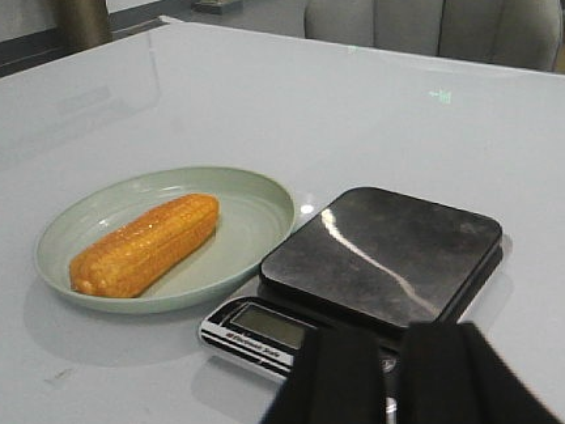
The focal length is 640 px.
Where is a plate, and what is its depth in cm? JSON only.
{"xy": [258, 215], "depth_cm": 55.8}
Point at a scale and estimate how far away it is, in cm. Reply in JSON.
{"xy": [386, 261], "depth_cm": 44.2}
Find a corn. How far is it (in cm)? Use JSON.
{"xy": [141, 250], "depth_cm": 46.2}
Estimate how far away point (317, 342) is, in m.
0.11
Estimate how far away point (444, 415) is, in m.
0.09
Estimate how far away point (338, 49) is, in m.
1.03
